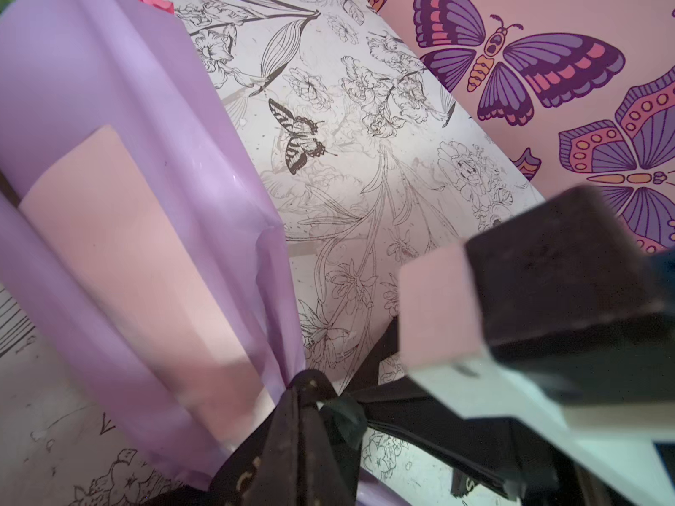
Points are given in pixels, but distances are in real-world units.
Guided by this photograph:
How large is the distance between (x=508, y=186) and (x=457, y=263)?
18.53 inches

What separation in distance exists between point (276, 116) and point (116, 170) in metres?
0.21

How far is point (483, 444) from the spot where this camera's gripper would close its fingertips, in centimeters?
7.4

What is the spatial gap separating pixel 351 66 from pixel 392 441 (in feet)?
1.37

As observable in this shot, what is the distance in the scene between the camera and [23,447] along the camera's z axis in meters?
0.11

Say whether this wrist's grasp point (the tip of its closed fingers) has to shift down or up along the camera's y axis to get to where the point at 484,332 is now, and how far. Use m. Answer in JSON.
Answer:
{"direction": "up", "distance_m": 0.035}

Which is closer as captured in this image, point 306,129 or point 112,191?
point 112,191

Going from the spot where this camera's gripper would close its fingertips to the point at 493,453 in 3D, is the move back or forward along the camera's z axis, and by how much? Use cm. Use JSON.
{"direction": "forward", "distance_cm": 1.9}

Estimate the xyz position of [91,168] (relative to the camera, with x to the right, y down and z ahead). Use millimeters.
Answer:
(-94, -30, 96)

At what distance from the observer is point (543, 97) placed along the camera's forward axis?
1.668 feet

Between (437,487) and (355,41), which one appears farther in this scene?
(355,41)

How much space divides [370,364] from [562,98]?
52.3 centimetres

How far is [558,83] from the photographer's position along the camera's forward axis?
1.613ft

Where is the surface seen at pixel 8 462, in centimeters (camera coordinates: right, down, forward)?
(-14.7, 8.8, 10.8)

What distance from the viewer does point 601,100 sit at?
0.47 m

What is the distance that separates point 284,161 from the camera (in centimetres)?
26.5

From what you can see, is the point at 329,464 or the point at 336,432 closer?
the point at 329,464

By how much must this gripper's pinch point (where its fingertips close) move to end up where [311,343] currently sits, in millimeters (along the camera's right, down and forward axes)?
(-6, 12, 111)

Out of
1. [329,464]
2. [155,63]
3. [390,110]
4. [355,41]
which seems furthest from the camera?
[355,41]

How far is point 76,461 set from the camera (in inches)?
4.73

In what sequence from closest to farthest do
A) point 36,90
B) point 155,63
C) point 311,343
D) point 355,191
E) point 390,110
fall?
point 36,90, point 155,63, point 311,343, point 355,191, point 390,110

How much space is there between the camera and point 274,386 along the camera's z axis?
4.98 inches

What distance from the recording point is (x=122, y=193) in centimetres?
10.0

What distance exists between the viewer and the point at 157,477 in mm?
134

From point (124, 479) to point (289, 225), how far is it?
17.9cm

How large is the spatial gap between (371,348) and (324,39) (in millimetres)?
395

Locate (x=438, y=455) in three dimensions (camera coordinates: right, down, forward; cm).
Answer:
(4.7, 9.2, 14.8)
